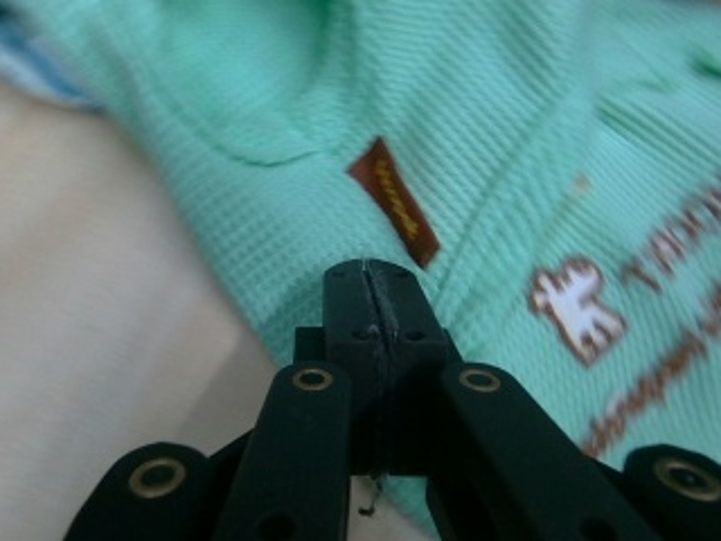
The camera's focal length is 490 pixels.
Input: Tell me if the small brown label at (x=393, y=201) is beyond 9 inches from the camera. Write 1 for yes and 0 for no.
Output: 0
Input: Tell me if the surface at (x=228, y=433) is beyond 10 inches from the camera. Write 1 for yes and 0 for no.
Output: 0
Input: Tell me if the surface at (x=386, y=402) is beyond 2 inches from the camera. Write 1 for yes and 0 for no.
Output: 1
Input: Tell me if the surface at (x=345, y=388) is beyond 5 inches from the camera. Write 1 for yes and 0 for no.
Output: 0
Input: Tell me if the surface at (x=413, y=323) is beyond 4 inches from the camera. Write 1 for yes and 0 for no.
Output: 0
